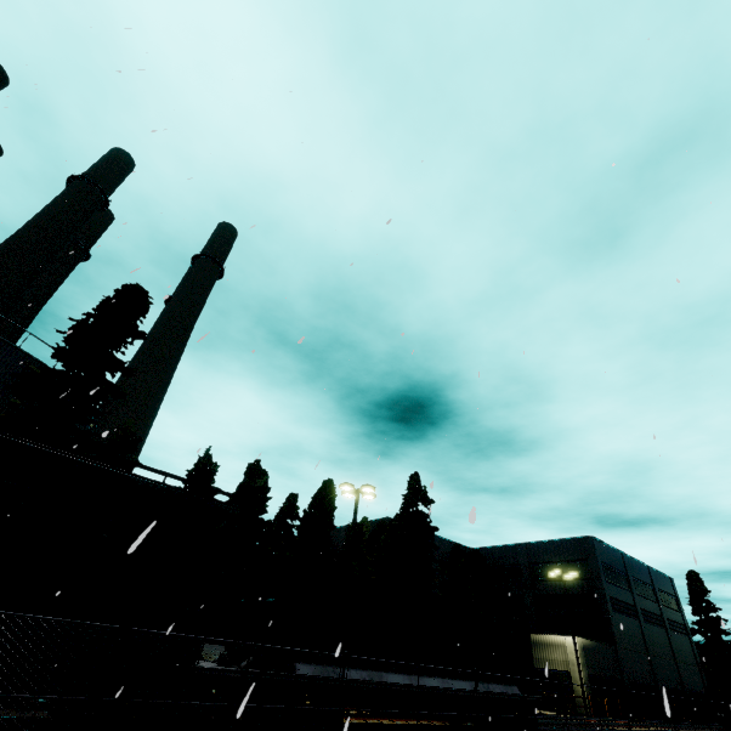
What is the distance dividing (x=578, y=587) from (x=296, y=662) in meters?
43.4

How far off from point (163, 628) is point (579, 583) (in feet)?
154

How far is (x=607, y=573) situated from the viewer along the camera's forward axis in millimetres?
42883

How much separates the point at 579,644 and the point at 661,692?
16.2m

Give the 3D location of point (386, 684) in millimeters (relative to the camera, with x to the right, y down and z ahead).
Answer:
(614, 9442, 11528)

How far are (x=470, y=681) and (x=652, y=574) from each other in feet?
172

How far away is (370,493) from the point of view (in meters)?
23.6

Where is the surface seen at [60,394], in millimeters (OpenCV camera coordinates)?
(-15581, 1535, 19940)

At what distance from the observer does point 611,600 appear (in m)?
40.7

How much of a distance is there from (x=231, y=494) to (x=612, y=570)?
1961 inches

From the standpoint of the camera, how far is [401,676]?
475 inches

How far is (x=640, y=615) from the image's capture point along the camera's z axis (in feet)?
143

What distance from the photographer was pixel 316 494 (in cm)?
3821

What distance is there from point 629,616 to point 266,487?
41373mm

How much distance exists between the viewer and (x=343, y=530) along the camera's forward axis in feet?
167

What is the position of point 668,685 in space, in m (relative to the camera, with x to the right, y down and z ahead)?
(32.43, 34.47, 41.68)

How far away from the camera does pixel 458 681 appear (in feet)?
43.8

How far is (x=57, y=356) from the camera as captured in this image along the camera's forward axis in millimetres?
18965
